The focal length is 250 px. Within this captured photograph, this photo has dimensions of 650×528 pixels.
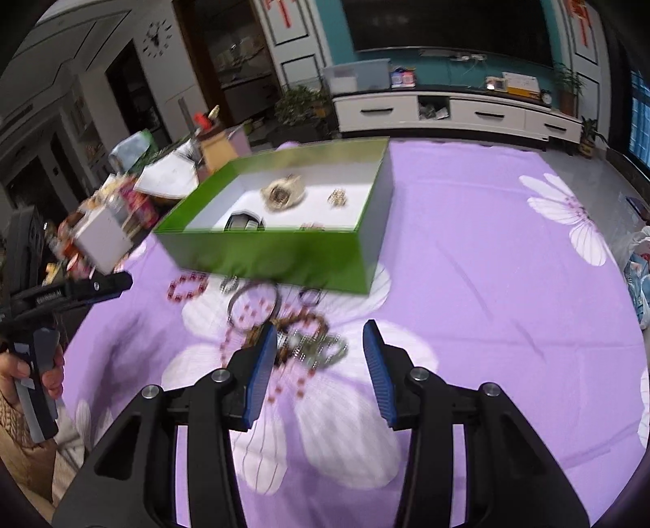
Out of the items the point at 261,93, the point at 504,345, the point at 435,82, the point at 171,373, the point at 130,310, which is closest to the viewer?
the point at 504,345

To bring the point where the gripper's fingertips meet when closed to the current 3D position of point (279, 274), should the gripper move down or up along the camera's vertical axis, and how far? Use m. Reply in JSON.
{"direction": "up", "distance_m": 0.027}

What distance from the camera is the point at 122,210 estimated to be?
19.91 inches

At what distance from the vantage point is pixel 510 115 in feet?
3.714

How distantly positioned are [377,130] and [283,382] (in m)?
1.870

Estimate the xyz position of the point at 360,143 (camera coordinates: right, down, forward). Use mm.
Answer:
(54, -165, 313)

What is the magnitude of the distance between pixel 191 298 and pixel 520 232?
0.402m

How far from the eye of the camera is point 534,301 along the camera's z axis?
16.4 cm

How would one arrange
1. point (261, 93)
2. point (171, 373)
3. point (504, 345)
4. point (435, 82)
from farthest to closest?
point (261, 93), point (435, 82), point (171, 373), point (504, 345)

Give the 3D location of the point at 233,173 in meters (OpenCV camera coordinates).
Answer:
(-0.156, -0.162, 0.407)

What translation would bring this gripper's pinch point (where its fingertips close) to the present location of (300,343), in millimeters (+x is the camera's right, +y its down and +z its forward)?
(-17, 25, 59)

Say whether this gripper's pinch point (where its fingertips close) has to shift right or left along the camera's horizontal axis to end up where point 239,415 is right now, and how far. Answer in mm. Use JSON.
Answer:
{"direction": "left", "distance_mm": 26}

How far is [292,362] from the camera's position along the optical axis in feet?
0.625

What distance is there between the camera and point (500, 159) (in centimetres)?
34.8

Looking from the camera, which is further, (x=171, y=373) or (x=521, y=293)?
(x=171, y=373)

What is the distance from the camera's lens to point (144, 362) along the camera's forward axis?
8.56 inches

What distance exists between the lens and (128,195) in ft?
1.396

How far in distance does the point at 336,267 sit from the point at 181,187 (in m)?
0.443

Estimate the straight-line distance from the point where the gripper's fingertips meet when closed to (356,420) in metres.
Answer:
0.076

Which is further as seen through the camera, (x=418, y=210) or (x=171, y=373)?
(x=418, y=210)

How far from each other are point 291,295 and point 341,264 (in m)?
0.070

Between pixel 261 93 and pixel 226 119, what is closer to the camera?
pixel 226 119

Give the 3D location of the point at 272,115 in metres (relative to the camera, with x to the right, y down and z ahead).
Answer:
(-0.744, -2.277, 3.311)

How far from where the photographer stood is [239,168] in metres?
0.407

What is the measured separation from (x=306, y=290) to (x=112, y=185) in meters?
0.728

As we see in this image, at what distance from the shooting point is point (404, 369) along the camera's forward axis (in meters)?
0.082
